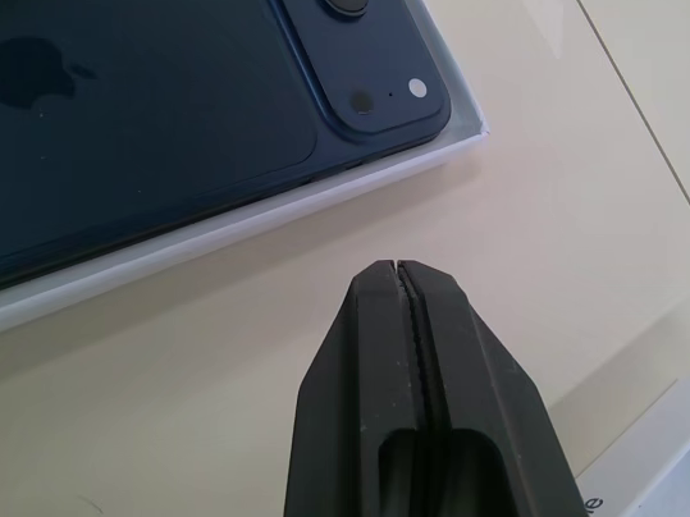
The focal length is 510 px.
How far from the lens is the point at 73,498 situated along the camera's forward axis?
4.57 inches

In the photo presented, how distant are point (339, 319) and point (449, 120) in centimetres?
11.7

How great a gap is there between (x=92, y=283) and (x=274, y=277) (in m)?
0.05

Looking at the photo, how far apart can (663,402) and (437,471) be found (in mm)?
173

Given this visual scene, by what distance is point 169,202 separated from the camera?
0.383 ft

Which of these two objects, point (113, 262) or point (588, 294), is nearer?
point (113, 262)

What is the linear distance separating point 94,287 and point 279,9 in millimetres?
91

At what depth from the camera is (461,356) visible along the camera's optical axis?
0.221 feet

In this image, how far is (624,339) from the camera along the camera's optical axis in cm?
19.8

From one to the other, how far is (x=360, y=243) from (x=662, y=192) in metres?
0.17

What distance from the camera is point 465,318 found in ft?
0.24

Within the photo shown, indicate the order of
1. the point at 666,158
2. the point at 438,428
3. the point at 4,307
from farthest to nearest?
the point at 666,158 → the point at 4,307 → the point at 438,428

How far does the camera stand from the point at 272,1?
14.3 centimetres

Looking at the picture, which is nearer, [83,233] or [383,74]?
[83,233]

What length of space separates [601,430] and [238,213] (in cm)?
15.1

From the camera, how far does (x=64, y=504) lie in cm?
11.5

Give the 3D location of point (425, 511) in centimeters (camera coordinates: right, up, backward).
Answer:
(1.0, -3.3, -6.6)

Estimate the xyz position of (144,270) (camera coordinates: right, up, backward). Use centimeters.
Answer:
(-4.8, -0.3, -12.1)

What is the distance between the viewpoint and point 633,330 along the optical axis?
7.95 inches

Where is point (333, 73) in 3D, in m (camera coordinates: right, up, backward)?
(-0.003, 0.054, -0.145)

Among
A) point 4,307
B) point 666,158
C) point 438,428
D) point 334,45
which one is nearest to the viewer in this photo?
point 438,428

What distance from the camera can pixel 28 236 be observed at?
104 millimetres

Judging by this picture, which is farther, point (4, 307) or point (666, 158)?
point (666, 158)
